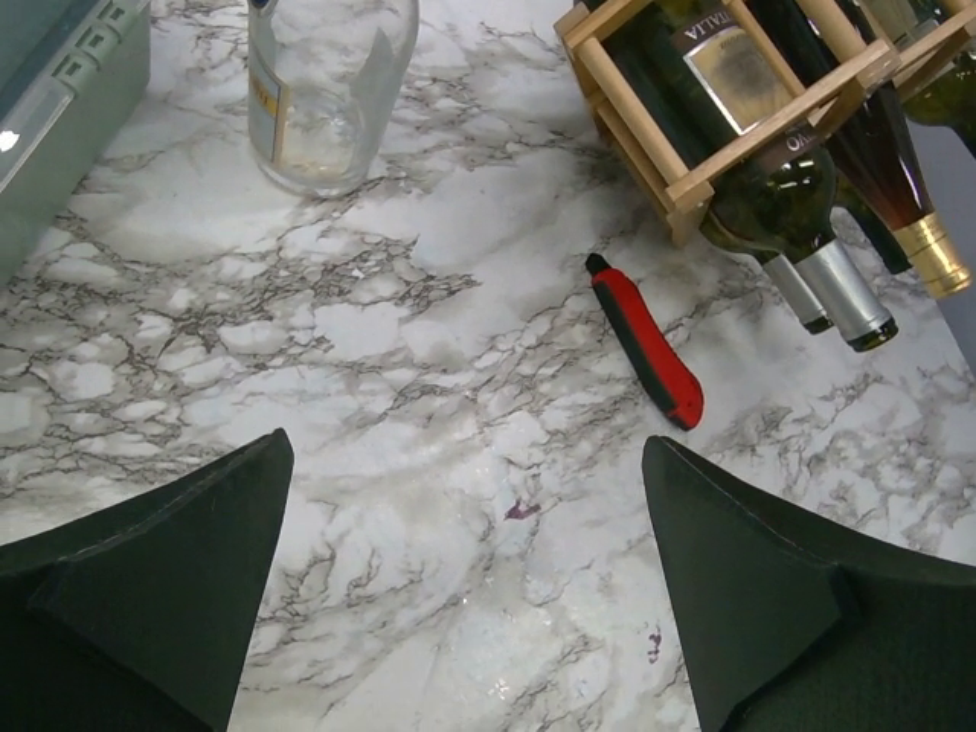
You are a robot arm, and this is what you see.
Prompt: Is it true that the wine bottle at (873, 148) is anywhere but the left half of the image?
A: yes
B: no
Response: A: yes

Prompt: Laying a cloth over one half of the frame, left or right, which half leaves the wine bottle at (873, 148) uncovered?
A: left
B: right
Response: A: left

